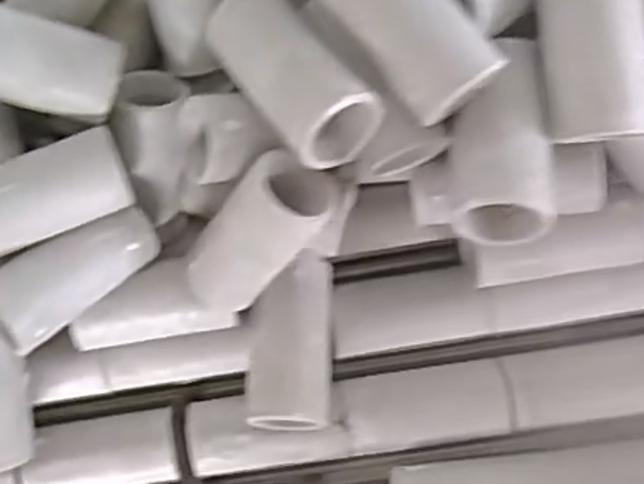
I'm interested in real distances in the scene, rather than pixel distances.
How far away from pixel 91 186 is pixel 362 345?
16.3 cm

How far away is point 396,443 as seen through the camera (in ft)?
1.429

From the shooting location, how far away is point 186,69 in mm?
393

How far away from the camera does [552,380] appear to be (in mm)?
448

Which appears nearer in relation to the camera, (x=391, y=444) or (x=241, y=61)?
(x=241, y=61)

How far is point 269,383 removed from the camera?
1.355 feet

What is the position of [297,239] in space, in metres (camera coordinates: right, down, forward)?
(-0.011, -0.001, 0.364)

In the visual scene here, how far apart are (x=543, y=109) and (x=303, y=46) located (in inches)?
4.13

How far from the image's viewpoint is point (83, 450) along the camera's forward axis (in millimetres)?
439

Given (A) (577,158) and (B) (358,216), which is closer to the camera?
(A) (577,158)

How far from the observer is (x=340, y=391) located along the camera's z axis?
440 mm

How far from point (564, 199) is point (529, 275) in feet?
0.158

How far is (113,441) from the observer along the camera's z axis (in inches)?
17.33

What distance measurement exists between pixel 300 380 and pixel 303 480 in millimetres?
76

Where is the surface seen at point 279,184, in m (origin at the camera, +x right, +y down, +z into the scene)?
(-0.018, -0.025, 0.357)

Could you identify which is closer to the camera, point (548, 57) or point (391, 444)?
point (548, 57)

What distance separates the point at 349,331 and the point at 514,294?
86 mm

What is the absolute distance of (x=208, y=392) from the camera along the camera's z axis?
18.24 inches

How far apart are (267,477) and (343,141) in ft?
0.641

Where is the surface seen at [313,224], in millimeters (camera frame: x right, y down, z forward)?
(-4, -8, 364)

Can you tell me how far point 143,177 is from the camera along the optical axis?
1.324 feet
